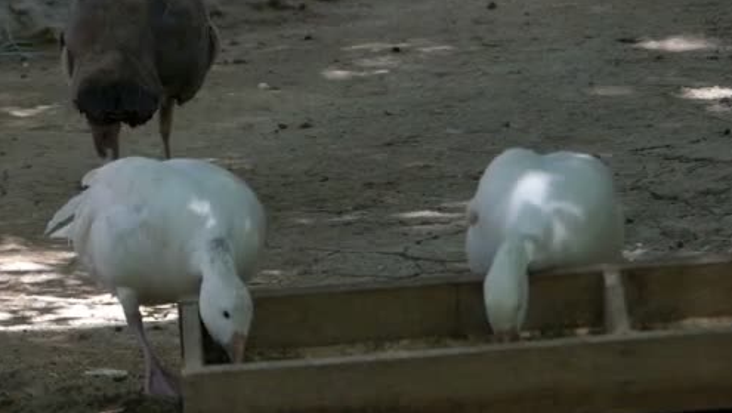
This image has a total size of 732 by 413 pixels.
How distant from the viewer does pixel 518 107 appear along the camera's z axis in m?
16.7

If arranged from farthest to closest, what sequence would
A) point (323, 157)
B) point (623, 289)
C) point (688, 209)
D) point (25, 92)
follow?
point (25, 92) > point (323, 157) > point (688, 209) > point (623, 289)

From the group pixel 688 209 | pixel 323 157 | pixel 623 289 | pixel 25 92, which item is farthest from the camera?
pixel 25 92

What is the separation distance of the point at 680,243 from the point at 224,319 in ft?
15.1

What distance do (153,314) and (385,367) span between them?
13.9 feet

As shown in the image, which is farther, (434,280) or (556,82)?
(556,82)

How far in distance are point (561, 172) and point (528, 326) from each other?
0.88m

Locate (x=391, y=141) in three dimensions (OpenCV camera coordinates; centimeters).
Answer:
(13, -34, 1587)

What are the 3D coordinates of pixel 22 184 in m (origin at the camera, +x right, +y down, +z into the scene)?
(-1.67, -0.11, 14.95)

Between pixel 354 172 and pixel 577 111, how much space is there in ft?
6.07

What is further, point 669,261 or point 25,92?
point 25,92

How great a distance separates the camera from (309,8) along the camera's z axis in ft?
75.3

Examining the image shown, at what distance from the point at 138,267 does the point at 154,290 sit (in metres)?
0.17

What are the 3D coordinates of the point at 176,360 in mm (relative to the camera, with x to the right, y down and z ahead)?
(-603, 490, 9808)

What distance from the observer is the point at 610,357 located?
7.04 m

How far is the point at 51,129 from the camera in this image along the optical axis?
56.2 ft

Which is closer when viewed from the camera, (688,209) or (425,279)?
(425,279)

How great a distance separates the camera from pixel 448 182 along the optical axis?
14.3 m

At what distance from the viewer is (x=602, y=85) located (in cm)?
1724

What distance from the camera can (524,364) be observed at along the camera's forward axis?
23.0 ft

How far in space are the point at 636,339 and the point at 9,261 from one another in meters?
6.01

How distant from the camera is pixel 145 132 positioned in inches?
672

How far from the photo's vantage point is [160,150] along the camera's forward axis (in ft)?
52.8
